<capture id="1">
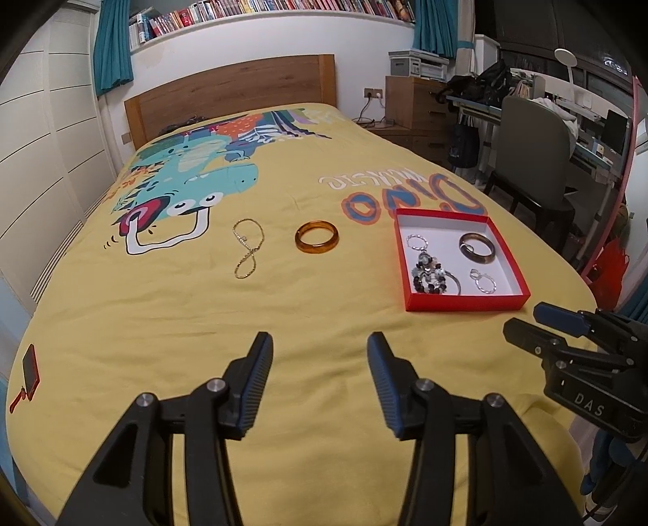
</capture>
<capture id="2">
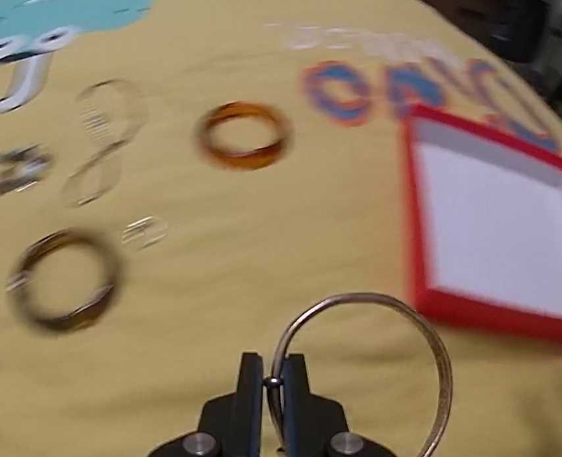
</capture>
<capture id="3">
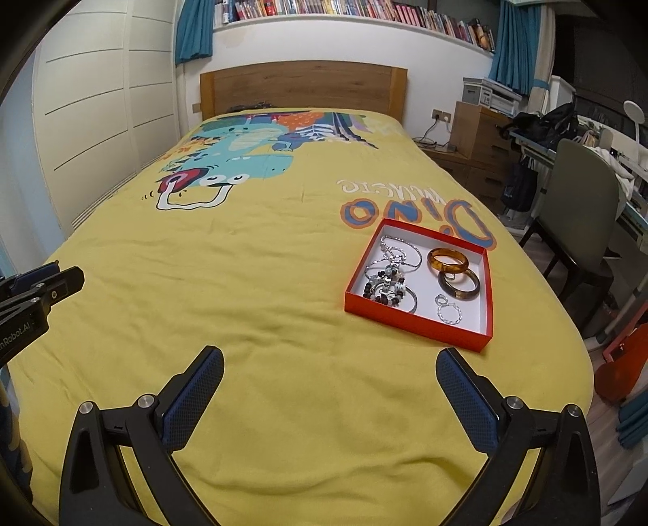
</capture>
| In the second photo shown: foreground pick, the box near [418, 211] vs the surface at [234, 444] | The surface at [234, 444]. |
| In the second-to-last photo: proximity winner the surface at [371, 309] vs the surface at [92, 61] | The surface at [371, 309]. |
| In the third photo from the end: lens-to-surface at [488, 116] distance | 100.6 centimeters. |
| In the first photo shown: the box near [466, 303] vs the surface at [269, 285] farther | The surface at [269, 285]. |
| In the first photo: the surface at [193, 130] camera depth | 115.8 centimeters. |
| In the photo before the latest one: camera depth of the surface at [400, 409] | 21.6 centimeters. |
